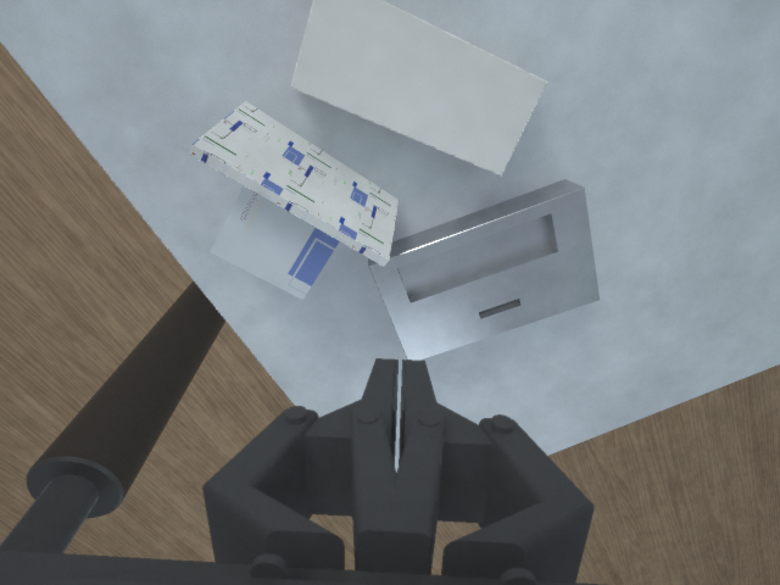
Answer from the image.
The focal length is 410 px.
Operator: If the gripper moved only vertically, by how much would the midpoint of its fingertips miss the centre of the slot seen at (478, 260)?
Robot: 8.9 centimetres
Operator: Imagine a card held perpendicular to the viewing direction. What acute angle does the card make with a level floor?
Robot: 26 degrees
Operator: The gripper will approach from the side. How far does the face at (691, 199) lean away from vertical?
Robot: 90 degrees
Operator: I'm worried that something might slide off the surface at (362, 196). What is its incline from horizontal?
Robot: 73 degrees
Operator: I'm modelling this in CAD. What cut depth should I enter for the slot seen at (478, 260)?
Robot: 1.1 centimetres
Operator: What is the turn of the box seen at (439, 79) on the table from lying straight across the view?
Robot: 22 degrees
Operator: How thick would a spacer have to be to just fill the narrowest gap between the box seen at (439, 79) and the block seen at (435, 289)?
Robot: 2.8 centimetres
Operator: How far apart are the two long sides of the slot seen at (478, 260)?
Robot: 3.2 centimetres
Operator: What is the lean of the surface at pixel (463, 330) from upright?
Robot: 90 degrees
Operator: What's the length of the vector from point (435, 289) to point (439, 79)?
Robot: 15.2 centimetres
